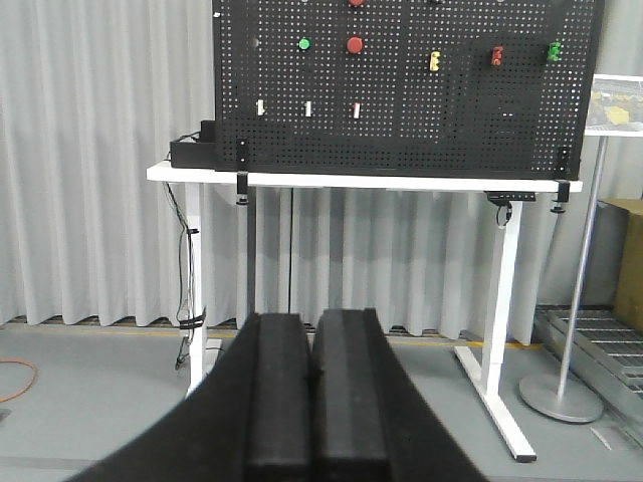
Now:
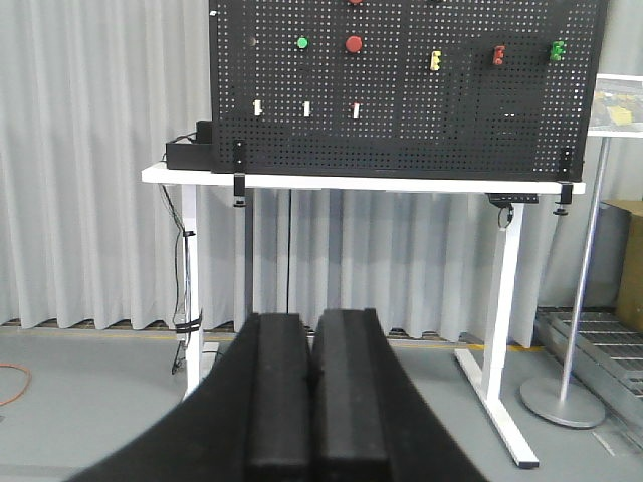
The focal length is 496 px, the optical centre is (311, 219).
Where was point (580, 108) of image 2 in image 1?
[577, 108]
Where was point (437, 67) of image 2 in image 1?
[436, 68]
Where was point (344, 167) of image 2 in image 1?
[345, 165]
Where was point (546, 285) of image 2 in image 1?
[545, 284]
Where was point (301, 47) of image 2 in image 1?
[303, 48]
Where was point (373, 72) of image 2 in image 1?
[373, 73]
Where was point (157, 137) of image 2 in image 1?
[160, 136]
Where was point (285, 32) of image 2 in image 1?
[288, 33]
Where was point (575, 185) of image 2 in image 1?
[572, 183]
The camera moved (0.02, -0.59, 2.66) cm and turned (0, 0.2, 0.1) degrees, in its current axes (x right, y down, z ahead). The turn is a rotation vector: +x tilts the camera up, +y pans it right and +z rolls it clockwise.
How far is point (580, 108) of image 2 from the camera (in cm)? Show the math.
In image 1: (577, 108)
Lens distortion: small
Corrected for the turn = (577, 108) rotated by (0, -0.2, -0.1) degrees = (575, 108)
Parallax in x = 575 - 580 = -5 px, too small to triangulate
Depth by eye ≈ 129.2 cm
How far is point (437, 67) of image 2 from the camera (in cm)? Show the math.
In image 1: (436, 68)
Lens distortion: small
Corrected for the turn = (436, 68) rotated by (0, -0.2, -0.1) degrees = (434, 68)
Parallax in x = 434 - 437 = -3 px, too small to triangulate
Depth by eye ≈ 124.7 cm
